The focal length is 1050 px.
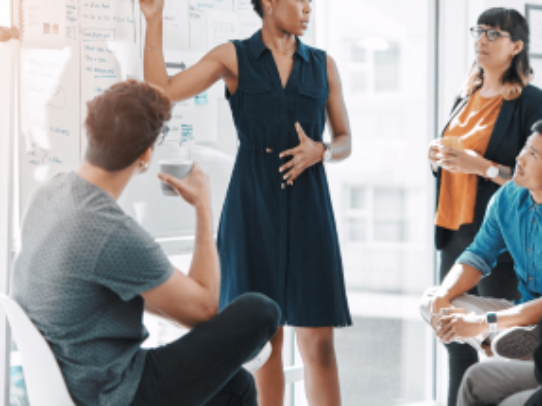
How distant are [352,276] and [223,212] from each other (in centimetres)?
184

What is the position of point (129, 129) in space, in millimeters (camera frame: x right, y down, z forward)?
(-302, -157, 2228)

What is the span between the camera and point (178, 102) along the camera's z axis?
3144 mm

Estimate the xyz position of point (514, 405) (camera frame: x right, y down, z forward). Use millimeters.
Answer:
(490, 406, 2155)

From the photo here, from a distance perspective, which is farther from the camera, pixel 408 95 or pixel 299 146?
pixel 408 95

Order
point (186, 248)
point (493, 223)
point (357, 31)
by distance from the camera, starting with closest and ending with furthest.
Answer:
1. point (493, 223)
2. point (186, 248)
3. point (357, 31)

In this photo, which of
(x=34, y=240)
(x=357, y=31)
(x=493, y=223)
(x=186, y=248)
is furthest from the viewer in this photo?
(x=357, y=31)

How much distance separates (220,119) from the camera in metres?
3.37

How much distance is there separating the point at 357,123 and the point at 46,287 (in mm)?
2797

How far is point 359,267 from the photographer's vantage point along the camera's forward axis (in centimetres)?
476

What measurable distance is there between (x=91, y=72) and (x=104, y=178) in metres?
0.74

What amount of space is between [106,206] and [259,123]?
2.89ft

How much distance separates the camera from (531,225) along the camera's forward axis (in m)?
2.68

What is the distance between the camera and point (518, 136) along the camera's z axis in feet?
11.1

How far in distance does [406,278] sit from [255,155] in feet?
6.89

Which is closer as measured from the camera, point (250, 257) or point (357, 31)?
point (250, 257)

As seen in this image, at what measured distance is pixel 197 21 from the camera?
3.26 m

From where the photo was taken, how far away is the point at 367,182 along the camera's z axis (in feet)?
15.6

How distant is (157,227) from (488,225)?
100 centimetres

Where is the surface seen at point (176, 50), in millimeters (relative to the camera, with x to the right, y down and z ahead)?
(-289, -468, 3193)

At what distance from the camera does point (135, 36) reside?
3.05 m

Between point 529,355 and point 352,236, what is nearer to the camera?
point 529,355

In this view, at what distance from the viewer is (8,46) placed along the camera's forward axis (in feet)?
8.98
